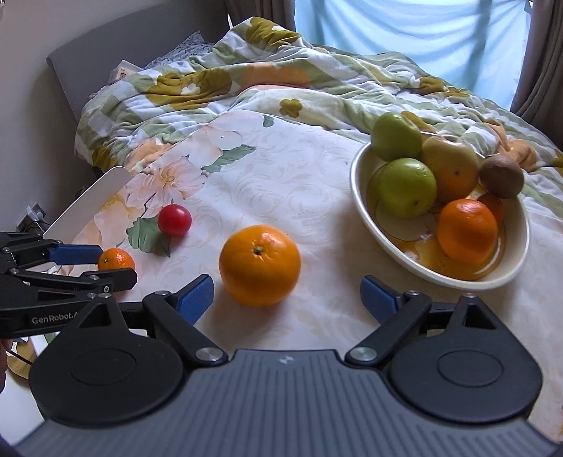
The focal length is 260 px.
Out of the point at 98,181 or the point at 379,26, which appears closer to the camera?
the point at 98,181

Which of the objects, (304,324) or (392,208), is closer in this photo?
(304,324)

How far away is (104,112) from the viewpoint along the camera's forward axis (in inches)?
27.11

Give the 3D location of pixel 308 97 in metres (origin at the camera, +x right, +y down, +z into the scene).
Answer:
(0.065, -0.329, 0.662)

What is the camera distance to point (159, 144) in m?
0.66

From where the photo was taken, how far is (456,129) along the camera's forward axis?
608mm

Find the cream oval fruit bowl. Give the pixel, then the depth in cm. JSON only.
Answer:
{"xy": [358, 190], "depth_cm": 20.9}

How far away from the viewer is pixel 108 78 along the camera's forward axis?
0.78 meters

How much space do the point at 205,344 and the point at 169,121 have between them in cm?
81.2

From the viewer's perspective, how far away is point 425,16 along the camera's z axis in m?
0.85

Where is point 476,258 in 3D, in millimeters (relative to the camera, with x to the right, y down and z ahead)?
(146, 31, 159)

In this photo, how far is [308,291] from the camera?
0.19m

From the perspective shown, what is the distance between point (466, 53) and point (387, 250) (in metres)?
1.34

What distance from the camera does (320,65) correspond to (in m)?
0.73

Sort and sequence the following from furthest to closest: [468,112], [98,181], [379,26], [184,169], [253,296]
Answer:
[379,26]
[468,112]
[184,169]
[98,181]
[253,296]

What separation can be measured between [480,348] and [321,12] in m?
1.60

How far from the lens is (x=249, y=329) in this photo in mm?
171

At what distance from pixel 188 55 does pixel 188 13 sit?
0.33 metres
